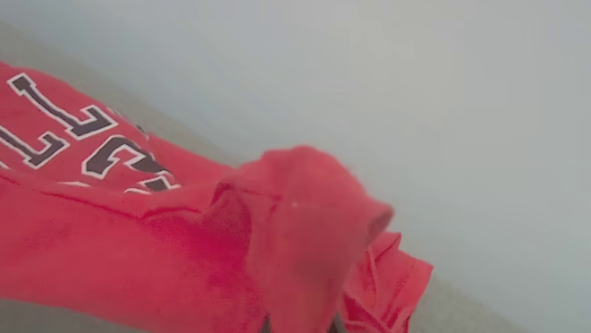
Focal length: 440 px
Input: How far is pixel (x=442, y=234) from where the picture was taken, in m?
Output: I'd estimate 0.479 m.
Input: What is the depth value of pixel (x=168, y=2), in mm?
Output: Around 436 mm.
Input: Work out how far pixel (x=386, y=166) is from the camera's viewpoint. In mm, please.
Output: Roughly 452 mm.
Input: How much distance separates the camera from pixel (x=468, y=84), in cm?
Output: Pixel (x=468, y=84) sits about 36.3 cm away.
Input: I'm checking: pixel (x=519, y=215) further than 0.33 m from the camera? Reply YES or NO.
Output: YES.
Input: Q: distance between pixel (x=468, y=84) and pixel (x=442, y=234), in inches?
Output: Around 7.2 in, point to point.
